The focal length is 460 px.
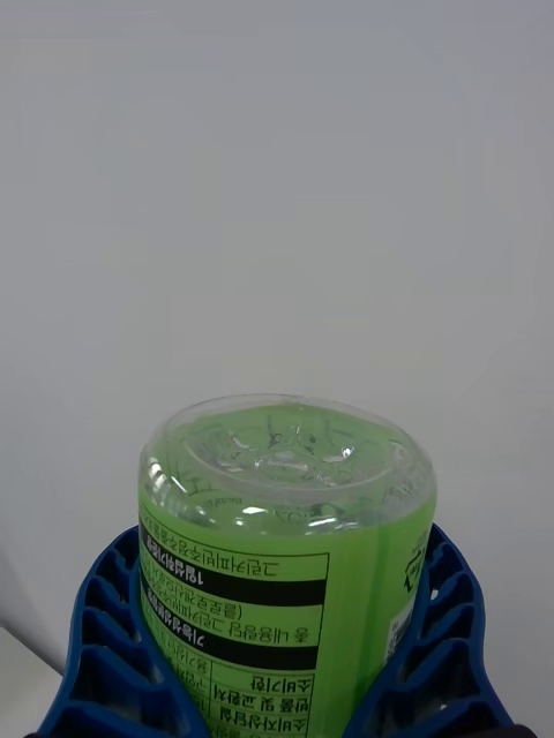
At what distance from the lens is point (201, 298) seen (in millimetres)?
294

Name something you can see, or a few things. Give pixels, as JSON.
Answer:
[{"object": "bottle", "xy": [282, 543]}]

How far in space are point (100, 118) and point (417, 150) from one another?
209mm

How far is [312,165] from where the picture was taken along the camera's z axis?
249 mm

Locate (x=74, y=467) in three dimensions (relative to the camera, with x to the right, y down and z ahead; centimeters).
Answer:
(-16.5, 7.9, 37.7)

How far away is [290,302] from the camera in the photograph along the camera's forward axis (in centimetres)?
27.0

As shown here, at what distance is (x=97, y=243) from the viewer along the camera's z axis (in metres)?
0.320

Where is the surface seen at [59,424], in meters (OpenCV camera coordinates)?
(-0.176, 0.043, 0.373)

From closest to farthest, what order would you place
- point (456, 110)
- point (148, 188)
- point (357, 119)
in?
point (456, 110), point (357, 119), point (148, 188)

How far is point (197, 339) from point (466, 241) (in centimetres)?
17.1

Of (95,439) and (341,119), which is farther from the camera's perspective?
(95,439)

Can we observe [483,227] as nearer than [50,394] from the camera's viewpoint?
Yes

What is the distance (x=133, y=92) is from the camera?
0.285m

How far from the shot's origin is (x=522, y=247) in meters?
0.212

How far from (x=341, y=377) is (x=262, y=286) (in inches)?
2.85

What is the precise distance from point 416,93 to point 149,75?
0.165 meters

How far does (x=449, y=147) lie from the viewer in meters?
0.217

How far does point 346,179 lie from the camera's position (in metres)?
0.243
